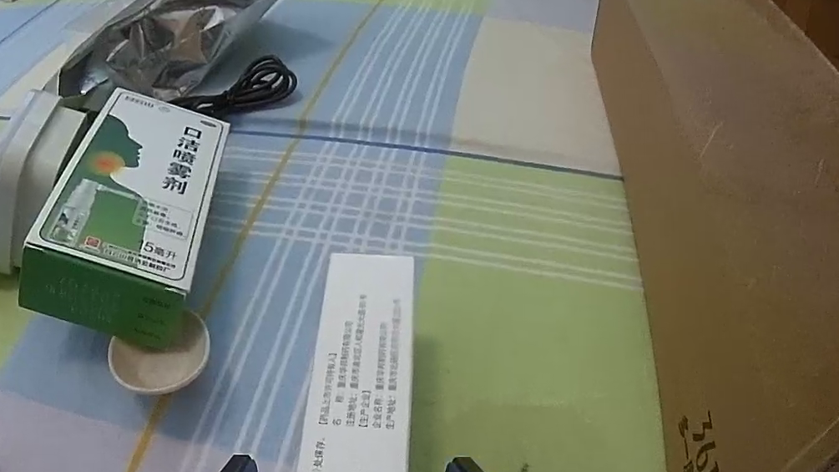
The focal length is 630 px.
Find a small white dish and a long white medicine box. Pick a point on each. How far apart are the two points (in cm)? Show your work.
Small white dish: pixel (158, 361), depth ≈ 20.0 cm
Long white medicine box: pixel (361, 411), depth ≈ 13.9 cm
Difference in the image plane ≈ 6.6 cm
Depth difference = 20.0 − 13.9 = 6.1 cm
Distance = √(difference in the image plane² + depth difference²) = √(6.6² + 6.1²) = 9.0 cm
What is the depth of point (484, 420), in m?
0.196
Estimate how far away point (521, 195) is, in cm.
27.1
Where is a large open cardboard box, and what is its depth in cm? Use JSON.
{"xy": [793, 210], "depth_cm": 11.3}
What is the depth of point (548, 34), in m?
0.380
